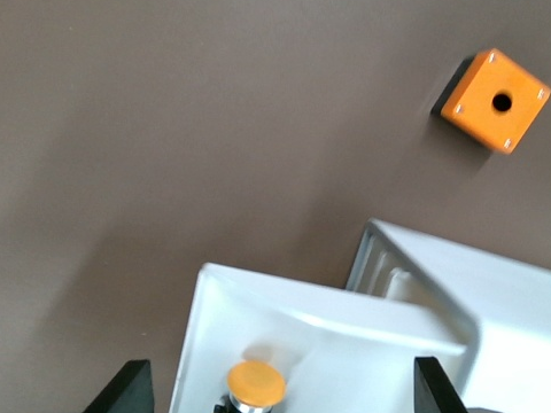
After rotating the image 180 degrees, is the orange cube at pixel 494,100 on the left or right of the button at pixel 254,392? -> left
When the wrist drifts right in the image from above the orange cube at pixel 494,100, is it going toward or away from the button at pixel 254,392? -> away from
